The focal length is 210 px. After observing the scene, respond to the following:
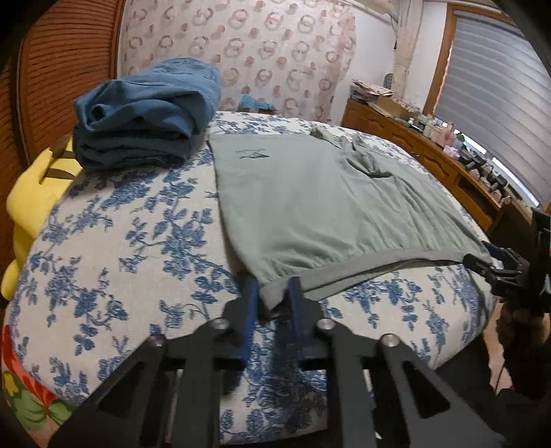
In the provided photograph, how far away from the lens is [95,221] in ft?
0.441

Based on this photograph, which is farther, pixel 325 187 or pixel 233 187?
pixel 325 187

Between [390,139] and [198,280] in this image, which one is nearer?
[198,280]

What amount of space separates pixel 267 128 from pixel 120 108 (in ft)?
0.837

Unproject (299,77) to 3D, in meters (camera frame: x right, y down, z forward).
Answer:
(0.249, -1.477, 1.679)

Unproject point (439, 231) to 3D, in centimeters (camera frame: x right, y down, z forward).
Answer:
(22.1, 0.4, 21.9)

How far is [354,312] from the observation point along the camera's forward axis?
0.419ft

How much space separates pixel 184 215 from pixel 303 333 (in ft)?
0.433

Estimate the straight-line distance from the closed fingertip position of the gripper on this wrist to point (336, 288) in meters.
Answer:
0.045

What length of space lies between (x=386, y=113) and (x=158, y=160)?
1957mm

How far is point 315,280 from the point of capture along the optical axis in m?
0.135

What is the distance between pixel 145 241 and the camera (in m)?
0.135

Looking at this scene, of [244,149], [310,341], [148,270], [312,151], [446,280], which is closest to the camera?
[310,341]

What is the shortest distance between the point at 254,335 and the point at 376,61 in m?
2.692

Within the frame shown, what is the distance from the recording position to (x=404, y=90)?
1513 mm

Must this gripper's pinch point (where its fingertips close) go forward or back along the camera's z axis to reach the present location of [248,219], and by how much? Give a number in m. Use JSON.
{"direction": "forward", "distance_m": 0.036}

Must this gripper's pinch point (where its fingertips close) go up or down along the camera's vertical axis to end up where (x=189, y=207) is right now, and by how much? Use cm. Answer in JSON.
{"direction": "up", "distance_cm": 5.2}

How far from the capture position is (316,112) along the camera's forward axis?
1954 millimetres

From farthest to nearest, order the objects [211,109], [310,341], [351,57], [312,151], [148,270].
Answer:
[351,57] > [312,151] > [211,109] > [148,270] > [310,341]

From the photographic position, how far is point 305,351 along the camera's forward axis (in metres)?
0.063

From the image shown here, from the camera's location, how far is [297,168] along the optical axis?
24.3 centimetres

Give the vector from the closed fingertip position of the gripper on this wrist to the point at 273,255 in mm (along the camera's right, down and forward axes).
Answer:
(0, -16, 13)

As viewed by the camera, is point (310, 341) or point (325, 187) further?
point (325, 187)

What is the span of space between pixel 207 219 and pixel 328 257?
0.321ft

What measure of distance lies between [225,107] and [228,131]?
6.048ft

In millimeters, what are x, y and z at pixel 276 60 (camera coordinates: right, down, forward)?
(26, -1587, 1534)

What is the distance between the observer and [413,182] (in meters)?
0.318
